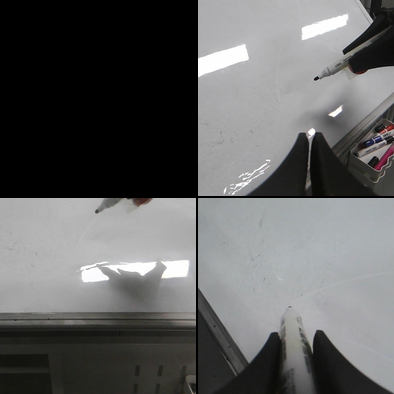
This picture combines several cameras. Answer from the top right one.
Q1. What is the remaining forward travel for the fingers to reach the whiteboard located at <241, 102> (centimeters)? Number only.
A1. 15.2

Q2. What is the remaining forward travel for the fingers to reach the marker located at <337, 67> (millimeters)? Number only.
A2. 161

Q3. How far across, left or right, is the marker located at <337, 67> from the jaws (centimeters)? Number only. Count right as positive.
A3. 3.8

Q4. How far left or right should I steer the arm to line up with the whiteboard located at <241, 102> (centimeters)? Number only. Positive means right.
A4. -9.1

